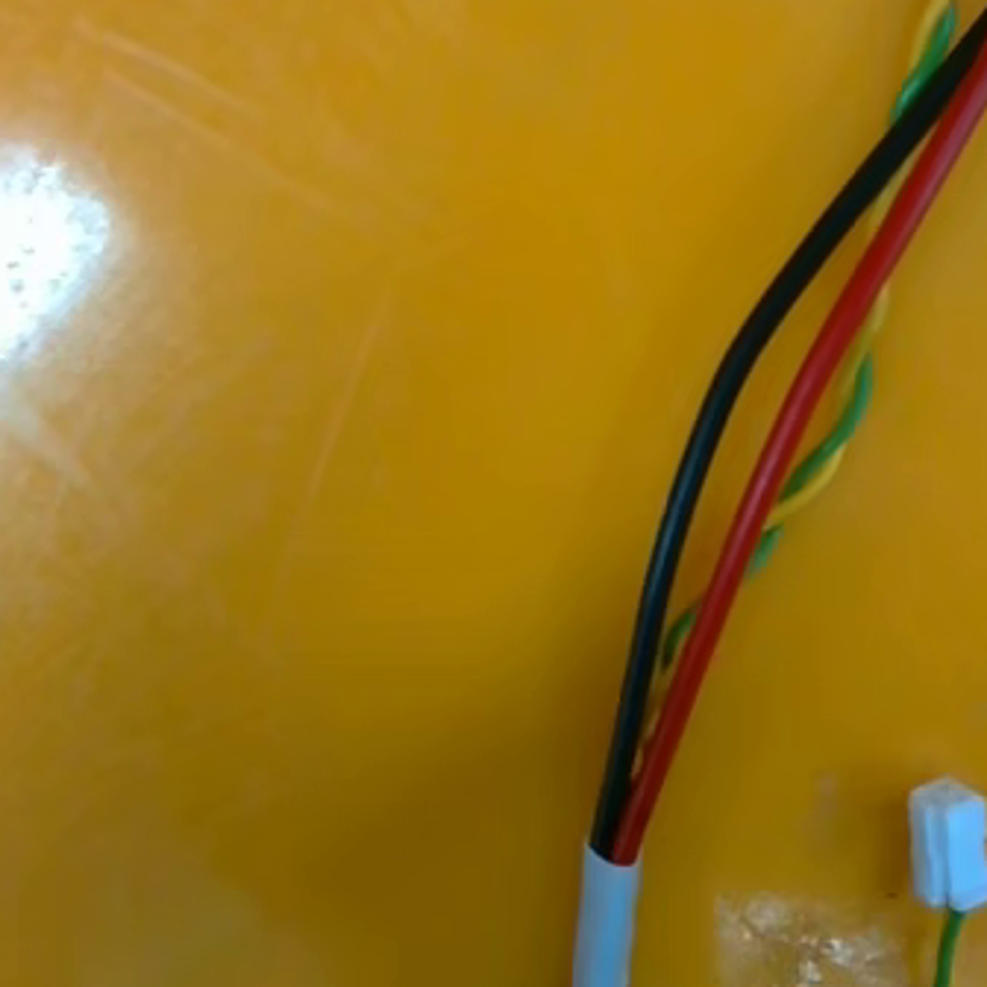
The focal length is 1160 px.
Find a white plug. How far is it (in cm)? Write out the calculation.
Location: (947, 841)
Opposite edges: (937, 784), (963, 913)
Apparent span = sqrt((963 - 937)^2 + (913 - 784)^2) = 132 px
Real span: about 1.0 cm
Depth = focal length * real span / apparent span = 1160 * 1.0 / 132 = 8.8 cm
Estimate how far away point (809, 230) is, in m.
0.074
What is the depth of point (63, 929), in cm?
9.5
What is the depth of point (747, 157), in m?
0.073
